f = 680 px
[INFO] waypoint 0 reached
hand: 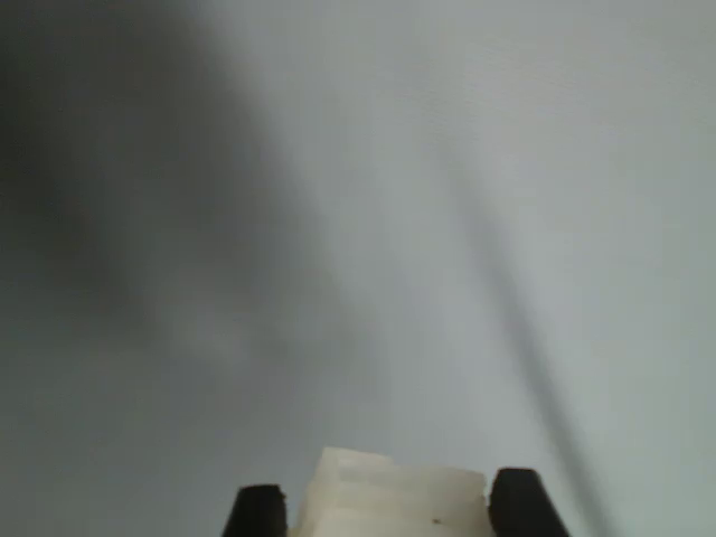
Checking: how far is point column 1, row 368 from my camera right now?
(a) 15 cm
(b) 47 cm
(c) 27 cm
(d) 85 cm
a

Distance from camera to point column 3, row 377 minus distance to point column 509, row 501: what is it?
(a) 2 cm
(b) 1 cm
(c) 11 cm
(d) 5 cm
d

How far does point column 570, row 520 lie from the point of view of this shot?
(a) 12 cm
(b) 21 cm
b

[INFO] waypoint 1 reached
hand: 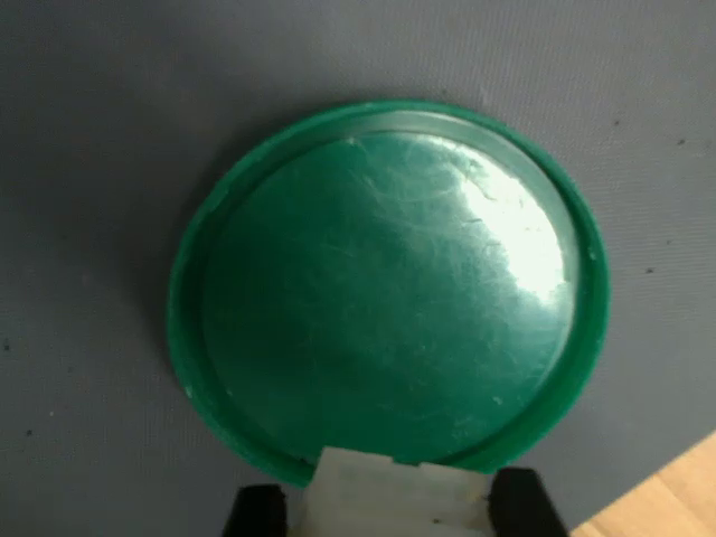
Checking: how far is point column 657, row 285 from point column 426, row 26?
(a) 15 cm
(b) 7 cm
b

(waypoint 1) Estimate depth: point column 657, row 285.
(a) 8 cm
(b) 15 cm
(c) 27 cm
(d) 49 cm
b

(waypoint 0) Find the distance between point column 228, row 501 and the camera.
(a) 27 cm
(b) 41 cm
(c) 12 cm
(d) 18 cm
d

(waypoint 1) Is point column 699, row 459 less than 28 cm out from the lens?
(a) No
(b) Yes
b

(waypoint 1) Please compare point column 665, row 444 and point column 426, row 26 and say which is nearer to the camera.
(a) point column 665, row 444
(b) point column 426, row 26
b

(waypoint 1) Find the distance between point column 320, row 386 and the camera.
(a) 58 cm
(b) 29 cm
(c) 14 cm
c

